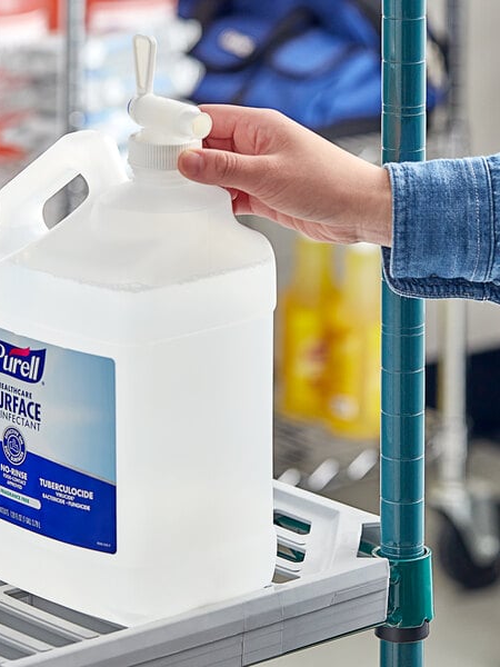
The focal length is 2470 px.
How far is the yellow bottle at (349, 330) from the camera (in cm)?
381.4
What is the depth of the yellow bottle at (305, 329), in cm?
385.5
